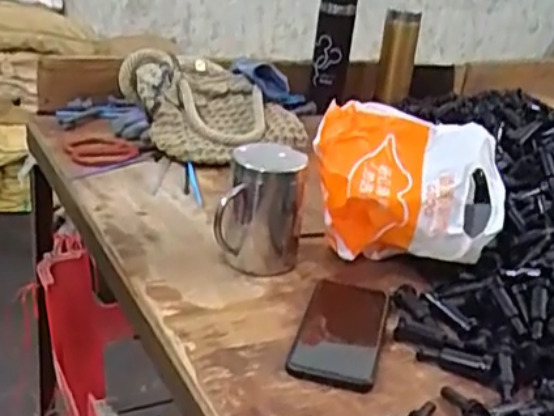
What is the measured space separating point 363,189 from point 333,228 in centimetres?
6.9

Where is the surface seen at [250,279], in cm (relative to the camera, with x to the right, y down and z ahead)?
(-2.7, 7.2, 75.3)

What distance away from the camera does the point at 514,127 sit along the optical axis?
1.133 meters

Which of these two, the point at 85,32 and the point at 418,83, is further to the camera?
the point at 85,32

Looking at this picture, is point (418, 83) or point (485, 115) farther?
point (418, 83)

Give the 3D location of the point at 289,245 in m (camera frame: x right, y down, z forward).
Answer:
(0.013, 0.040, 0.800)

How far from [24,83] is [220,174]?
1472 mm

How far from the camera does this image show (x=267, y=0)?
9.266 feet

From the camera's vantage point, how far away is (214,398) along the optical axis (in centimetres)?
58.3

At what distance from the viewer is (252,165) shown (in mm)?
738

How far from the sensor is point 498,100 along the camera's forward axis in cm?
121.9

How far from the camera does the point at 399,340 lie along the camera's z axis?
26.59 inches

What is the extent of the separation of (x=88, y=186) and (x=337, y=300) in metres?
0.337

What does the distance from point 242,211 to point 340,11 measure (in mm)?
570

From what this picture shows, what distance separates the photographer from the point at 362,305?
0.786 meters

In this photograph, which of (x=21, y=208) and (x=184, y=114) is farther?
(x=21, y=208)

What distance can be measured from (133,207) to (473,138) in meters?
0.385

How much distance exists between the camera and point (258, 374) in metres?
0.614

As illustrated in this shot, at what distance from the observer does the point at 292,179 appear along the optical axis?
740 millimetres

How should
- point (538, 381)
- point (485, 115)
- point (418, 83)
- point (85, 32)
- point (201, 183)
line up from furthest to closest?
1. point (85, 32)
2. point (418, 83)
3. point (485, 115)
4. point (201, 183)
5. point (538, 381)

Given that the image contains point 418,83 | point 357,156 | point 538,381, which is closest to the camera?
point 538,381

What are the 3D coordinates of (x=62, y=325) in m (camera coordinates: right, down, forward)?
(-0.333, 0.181, 1.163)

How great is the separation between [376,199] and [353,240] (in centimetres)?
6.4
